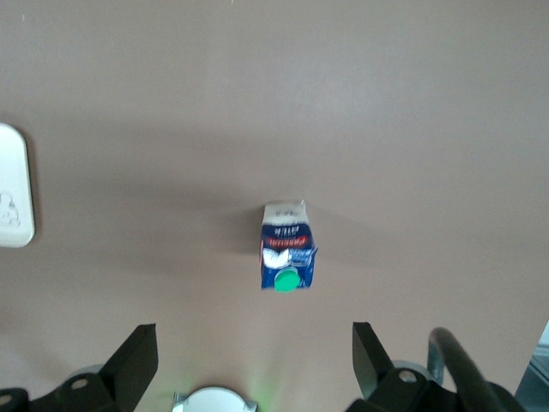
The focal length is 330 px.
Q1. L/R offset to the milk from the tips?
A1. Right by 0.028 m.

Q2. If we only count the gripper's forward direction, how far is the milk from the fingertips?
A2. Approximately 0.277 m.

